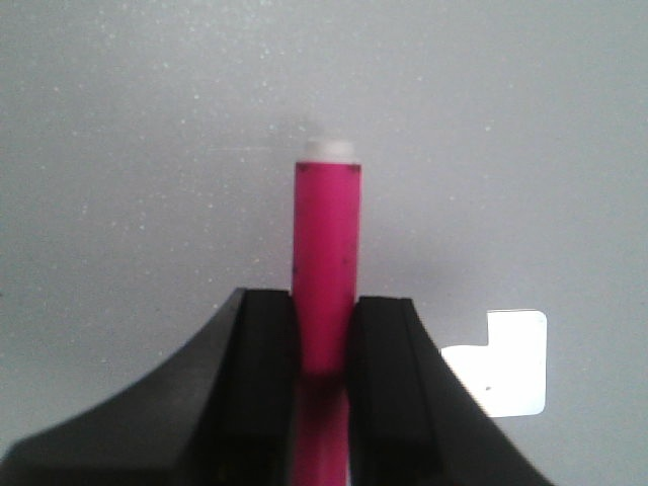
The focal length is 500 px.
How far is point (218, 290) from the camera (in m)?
0.154
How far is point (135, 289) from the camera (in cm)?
15.3
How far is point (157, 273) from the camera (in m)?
0.153
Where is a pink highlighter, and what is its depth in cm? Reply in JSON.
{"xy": [327, 174], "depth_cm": 10.3}
